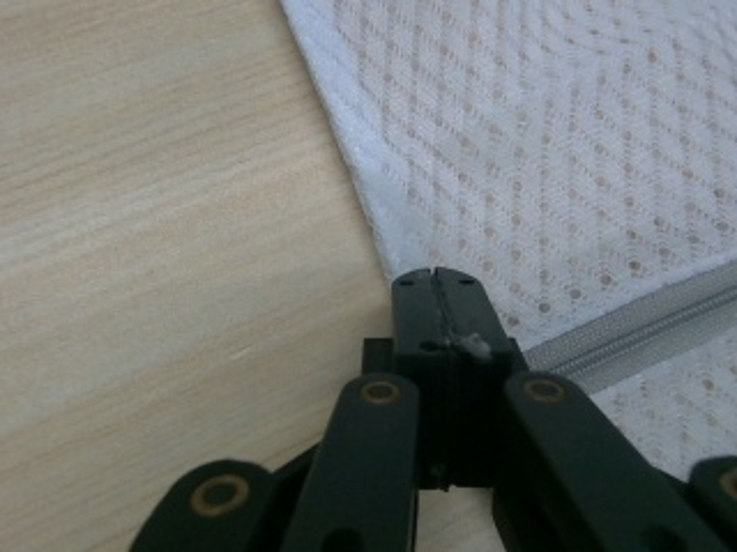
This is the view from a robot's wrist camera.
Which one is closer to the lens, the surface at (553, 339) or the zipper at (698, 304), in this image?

The surface at (553, 339)

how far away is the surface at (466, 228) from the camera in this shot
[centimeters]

12.1cm

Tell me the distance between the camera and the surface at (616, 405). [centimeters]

11.1cm

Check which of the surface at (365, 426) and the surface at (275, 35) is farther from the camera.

The surface at (275, 35)

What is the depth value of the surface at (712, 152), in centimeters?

13.4cm

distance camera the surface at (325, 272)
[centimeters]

11.4cm

